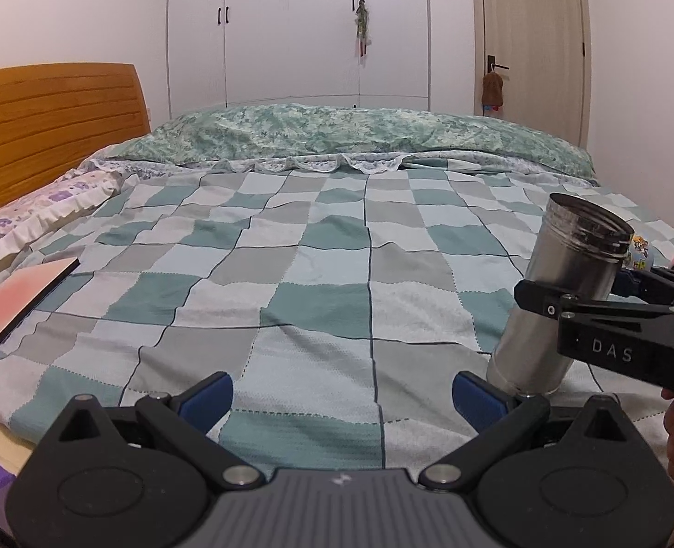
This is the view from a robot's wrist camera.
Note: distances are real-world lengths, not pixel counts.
**Question:** distance from the spot at x=163, y=47 to the spot at x=167, y=220?
**Answer:** 204.5 centimetres

**Question:** If I'm looking through this camera, how far away is the spot at x=167, y=220?
**Answer:** 59.6 centimetres

**Question:** Quick one: depth of the spot at x=163, y=47?
**Answer:** 176.1 centimetres

**Question:** At what distance from the camera does the spot at x=610, y=330 appear?
**Answer:** 10.8 centimetres

